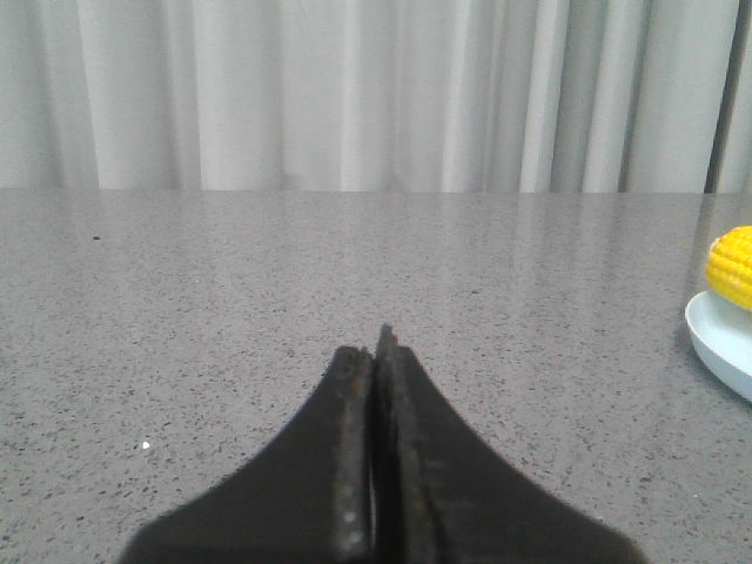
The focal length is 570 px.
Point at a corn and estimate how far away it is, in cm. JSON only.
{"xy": [730, 259], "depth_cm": 36.3}
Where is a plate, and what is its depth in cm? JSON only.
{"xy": [719, 323], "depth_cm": 36.5}
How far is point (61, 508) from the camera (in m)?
0.222
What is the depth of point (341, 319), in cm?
37.9
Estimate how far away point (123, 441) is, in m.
0.260
